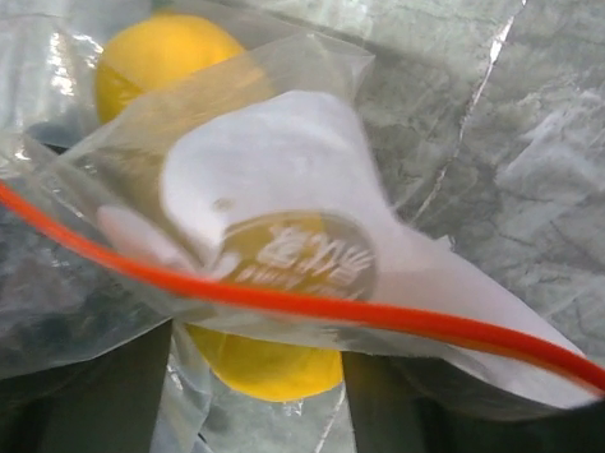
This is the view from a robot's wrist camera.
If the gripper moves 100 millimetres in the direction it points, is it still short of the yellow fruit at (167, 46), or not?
No
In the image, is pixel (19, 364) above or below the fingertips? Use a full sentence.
Pixel (19, 364) appears below the fingertips in the image.
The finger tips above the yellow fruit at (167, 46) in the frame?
No.
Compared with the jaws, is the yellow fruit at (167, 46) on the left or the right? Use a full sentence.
Horizontally, the yellow fruit at (167, 46) is offset from the gripper to the left.
